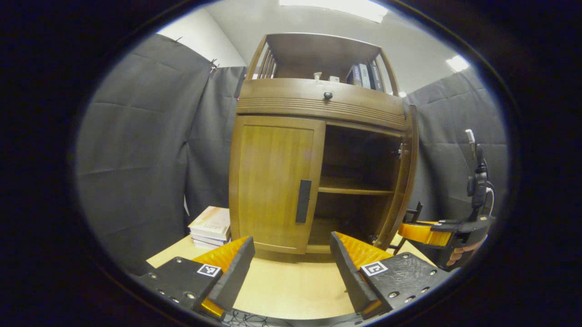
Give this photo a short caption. Open gripper facing a wooden cabinet
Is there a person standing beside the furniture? No
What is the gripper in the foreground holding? Nothing, it's empty
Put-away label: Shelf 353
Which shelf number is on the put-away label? 353
What's the straight distance from the surface at <315, 239> over to the cabinet at <318, 98>? Report lengths in centimetres. Roughly is fine. 65 cm
